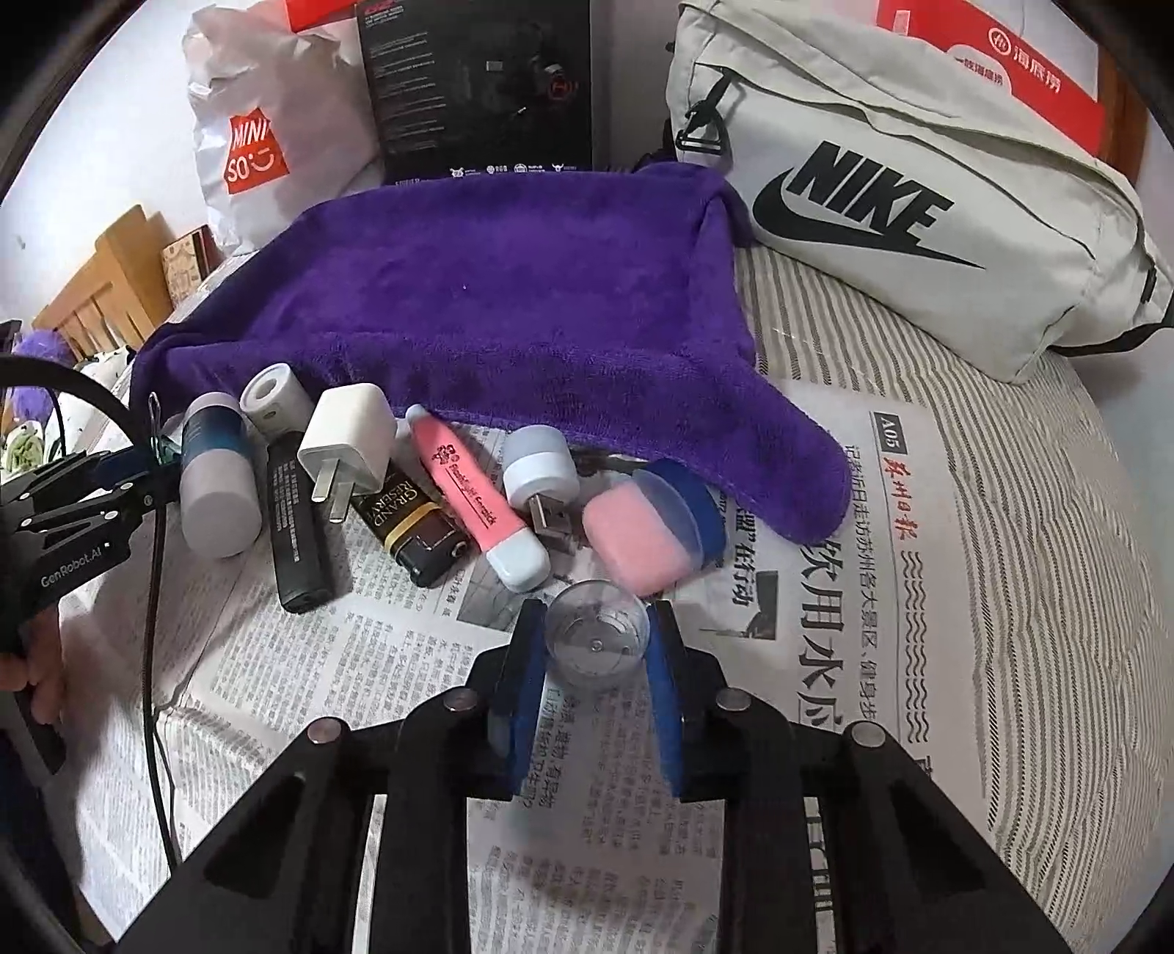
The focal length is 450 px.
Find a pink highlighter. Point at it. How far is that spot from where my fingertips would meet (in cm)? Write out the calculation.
Where the fingertips would meet: at (600, 623), depth ≈ 12.9 cm
Pink highlighter: at (511, 548), depth ≈ 13.1 cm
Forward = object depth - fingertip depth = 13.1 - 12.9 = 0.2 cm
Right of the fingertips ≈ -2.6 cm
Down from the fingertips ≈ -2.2 cm
Distance = √(forward² + right² + down²) = √(0.2² + (-2.6)² + (-2.2)²) = 3.4 cm
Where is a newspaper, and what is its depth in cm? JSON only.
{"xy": [596, 859], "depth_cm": 8.5}
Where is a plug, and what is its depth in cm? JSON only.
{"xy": [344, 452], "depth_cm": 12.4}
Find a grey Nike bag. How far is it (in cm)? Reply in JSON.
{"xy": [874, 160], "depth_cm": 15.8}
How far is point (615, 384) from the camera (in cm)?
13.8
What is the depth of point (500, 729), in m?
0.069
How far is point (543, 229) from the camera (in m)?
0.260
